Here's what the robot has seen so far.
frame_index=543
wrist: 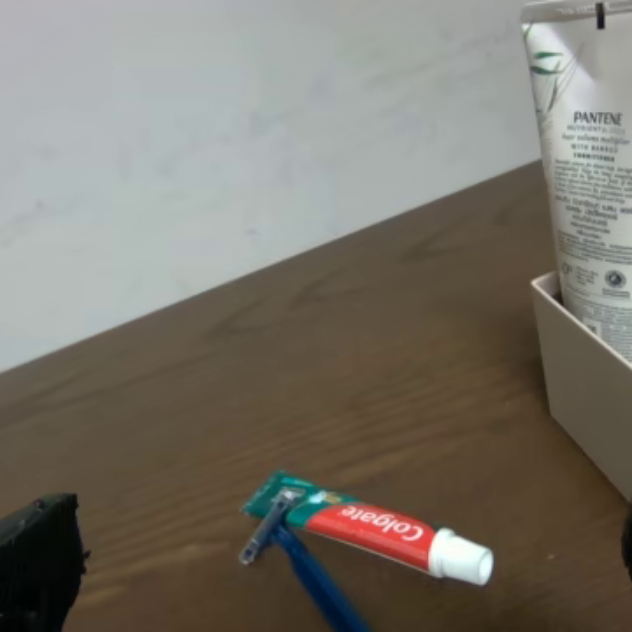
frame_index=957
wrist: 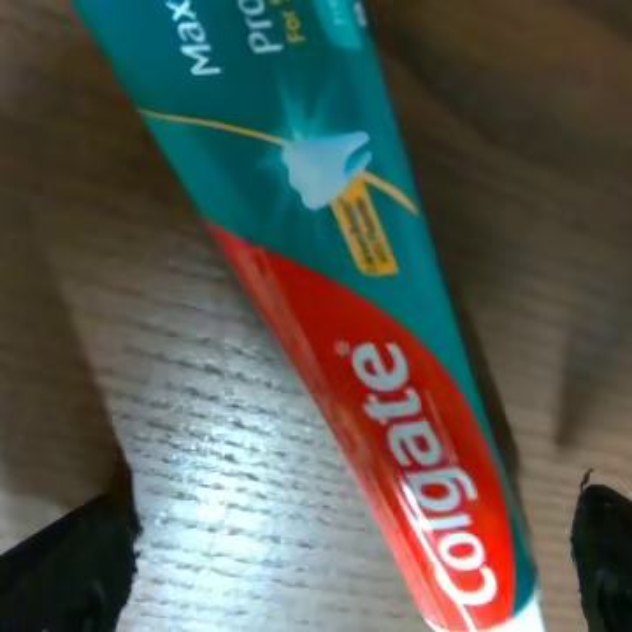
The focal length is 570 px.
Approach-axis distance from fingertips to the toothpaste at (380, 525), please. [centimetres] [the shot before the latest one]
About 13.2 centimeters.

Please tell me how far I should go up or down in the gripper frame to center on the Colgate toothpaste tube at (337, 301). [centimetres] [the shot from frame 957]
Up: 4.3 centimeters.

